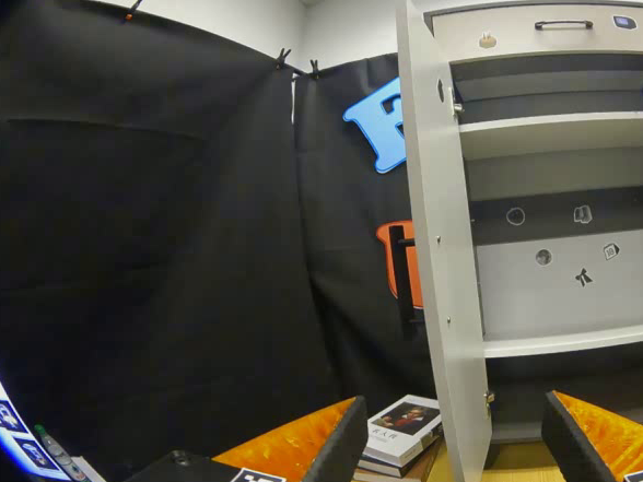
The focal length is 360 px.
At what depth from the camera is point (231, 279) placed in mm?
892

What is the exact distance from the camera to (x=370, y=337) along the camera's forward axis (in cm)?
103.7

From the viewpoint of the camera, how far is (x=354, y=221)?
3.487 ft

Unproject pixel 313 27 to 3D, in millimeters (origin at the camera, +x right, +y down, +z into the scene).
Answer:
(-168, -1211, 1510)

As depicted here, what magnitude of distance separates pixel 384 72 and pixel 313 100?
26.8 centimetres

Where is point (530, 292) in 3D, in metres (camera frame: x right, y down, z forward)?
(0.426, 0.125, 0.619)

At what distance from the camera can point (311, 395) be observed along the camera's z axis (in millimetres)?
973

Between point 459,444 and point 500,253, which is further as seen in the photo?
point 500,253

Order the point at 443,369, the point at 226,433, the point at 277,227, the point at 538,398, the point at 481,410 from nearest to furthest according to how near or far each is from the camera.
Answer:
1. the point at 443,369
2. the point at 481,410
3. the point at 538,398
4. the point at 226,433
5. the point at 277,227

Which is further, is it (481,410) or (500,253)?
(500,253)

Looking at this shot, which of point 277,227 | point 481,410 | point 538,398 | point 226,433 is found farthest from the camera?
point 277,227

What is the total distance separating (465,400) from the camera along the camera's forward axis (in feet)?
1.144

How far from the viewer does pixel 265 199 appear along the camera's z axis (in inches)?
40.07

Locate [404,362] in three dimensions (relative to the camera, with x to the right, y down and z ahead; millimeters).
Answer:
(230, 421, 990)

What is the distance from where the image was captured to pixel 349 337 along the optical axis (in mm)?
1068

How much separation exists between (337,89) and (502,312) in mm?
979

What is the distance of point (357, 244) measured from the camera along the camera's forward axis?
1.057 meters

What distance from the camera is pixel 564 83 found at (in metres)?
0.543

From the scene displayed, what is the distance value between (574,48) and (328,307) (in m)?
1.018

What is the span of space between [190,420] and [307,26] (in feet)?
6.180

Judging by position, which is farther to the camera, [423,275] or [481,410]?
[481,410]

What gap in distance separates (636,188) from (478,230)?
378 mm

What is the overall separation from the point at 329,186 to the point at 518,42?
0.737 meters
